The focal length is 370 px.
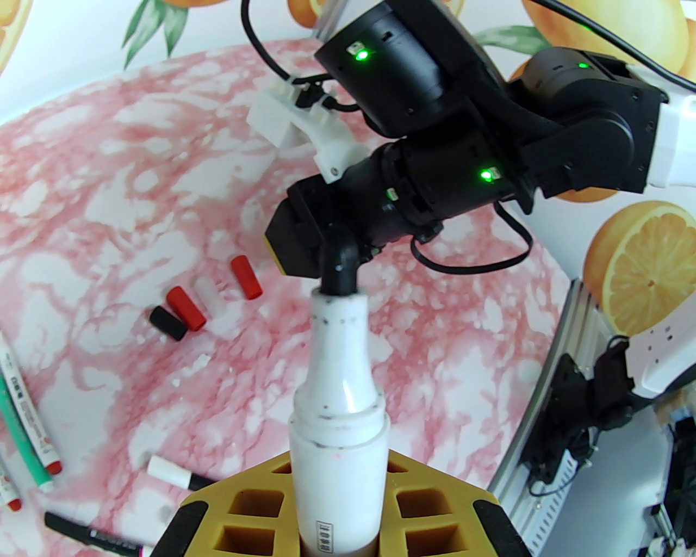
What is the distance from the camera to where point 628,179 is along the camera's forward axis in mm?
126

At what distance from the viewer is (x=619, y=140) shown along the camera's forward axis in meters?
0.110

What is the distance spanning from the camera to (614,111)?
10.8cm

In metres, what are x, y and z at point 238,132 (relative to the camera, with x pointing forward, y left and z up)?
(0.409, 0.121, 0.179)

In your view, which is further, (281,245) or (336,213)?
(281,245)

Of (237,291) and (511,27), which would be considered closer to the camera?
(237,291)

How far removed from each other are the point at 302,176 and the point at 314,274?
0.198 metres

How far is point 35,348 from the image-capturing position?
21.1 cm

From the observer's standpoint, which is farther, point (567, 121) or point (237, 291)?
point (237, 291)

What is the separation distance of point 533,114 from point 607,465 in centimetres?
57.0

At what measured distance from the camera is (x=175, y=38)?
0.433m

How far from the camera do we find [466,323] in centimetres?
40.5

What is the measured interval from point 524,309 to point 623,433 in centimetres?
34.0

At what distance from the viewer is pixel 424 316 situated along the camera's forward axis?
384 millimetres

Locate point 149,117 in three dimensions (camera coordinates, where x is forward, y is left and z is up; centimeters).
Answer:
(36.9, 22.9, 19.9)

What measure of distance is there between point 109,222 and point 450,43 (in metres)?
0.312

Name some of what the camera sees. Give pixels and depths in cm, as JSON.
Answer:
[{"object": "uncapped pen", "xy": [334, 348], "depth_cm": 4.7}]

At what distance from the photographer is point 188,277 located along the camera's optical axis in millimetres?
301
